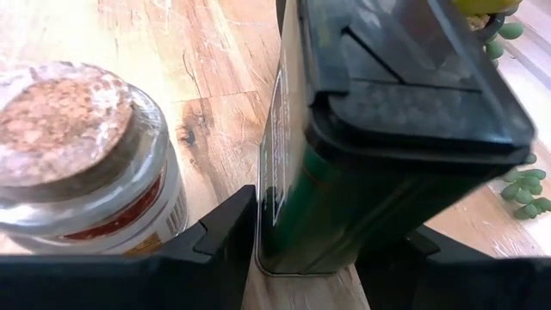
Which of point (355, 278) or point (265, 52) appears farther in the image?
point (265, 52)

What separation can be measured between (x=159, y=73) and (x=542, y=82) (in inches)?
10.36

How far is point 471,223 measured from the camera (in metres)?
0.127

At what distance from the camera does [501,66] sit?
0.204m

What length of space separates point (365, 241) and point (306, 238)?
0.015 m

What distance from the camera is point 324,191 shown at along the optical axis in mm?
47

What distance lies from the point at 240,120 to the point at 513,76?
205mm

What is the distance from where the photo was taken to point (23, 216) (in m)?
0.049

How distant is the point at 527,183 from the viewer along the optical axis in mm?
134

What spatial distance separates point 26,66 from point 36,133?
0.373 ft

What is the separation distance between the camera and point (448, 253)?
0.059 m

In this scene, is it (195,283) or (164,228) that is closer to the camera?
(195,283)

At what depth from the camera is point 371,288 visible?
83mm

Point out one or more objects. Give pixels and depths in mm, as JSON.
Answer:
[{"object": "black lid", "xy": [405, 112], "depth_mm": 40}, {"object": "cork lid", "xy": [74, 147], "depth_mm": 48}]

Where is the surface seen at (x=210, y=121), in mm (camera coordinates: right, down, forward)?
(-30, -16, 131)

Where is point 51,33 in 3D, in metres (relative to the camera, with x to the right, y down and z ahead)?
(-0.115, -0.063, 0.142)

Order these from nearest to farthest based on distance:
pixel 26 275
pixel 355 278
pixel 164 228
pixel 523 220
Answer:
pixel 26 275, pixel 164 228, pixel 355 278, pixel 523 220

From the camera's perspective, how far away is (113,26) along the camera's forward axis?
0.501 ft
